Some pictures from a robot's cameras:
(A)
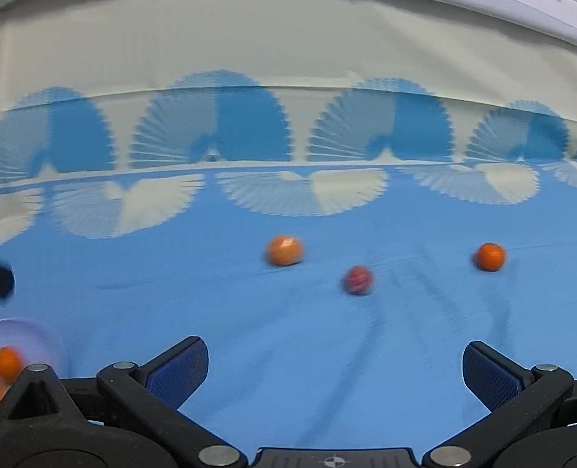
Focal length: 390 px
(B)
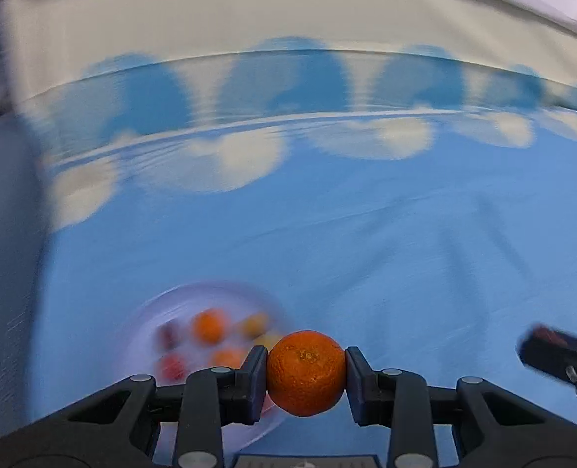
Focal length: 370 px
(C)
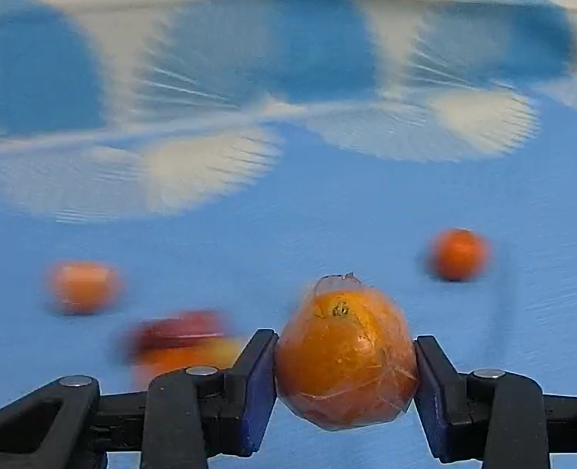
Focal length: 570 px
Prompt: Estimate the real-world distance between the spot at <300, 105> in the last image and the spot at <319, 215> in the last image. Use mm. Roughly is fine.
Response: 216 mm

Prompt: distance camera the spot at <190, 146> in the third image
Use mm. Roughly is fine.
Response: 551 mm

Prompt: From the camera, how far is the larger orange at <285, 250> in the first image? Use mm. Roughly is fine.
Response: 449 mm

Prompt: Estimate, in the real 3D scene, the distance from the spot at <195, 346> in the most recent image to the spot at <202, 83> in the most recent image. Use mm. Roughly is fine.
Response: 350 mm

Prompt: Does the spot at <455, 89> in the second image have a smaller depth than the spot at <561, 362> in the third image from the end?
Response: no

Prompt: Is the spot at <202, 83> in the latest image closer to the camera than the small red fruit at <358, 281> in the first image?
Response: no

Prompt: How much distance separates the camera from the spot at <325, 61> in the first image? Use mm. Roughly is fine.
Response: 613 mm

